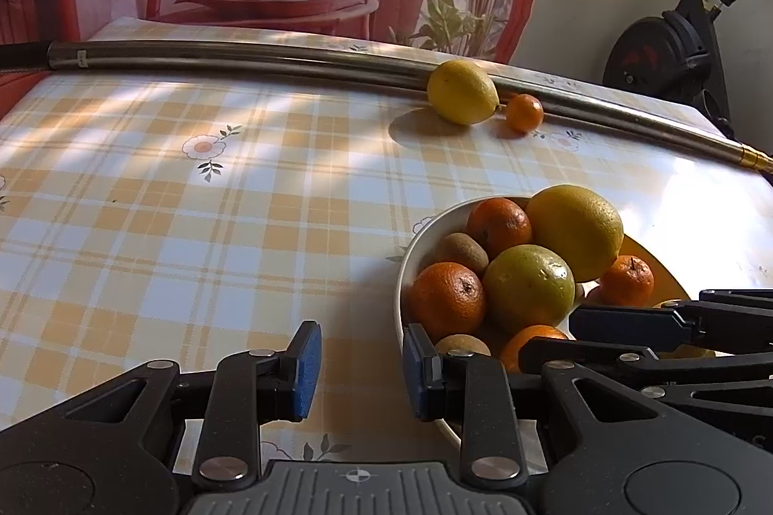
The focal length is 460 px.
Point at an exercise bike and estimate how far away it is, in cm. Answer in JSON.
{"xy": [667, 58], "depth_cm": 108.7}
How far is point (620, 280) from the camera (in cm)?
24.2
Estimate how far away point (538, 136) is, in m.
0.411
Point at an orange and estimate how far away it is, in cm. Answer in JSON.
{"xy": [448, 303], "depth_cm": 20.4}
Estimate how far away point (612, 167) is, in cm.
39.5
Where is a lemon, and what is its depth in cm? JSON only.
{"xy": [461, 91], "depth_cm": 36.5}
